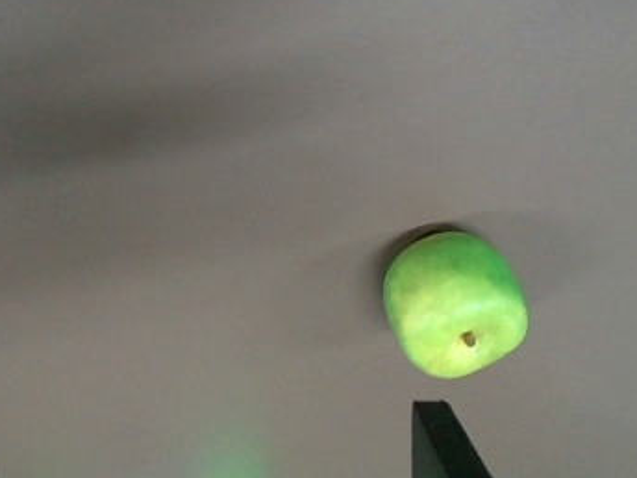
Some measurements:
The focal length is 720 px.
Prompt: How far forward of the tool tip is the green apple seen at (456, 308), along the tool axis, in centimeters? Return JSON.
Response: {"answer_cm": 22.1}

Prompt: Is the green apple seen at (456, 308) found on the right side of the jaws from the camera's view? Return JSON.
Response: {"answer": true}

